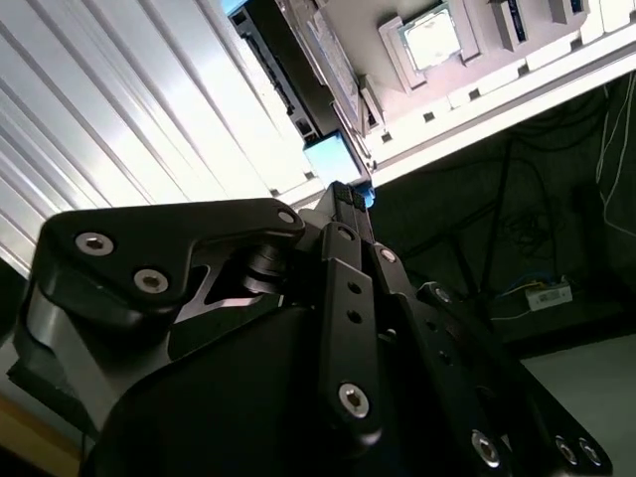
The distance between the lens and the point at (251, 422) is 0.062m.
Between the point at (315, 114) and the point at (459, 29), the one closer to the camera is the point at (315, 114).
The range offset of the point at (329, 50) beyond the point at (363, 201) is 0.075m.
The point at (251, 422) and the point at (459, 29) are 0.308m apart.
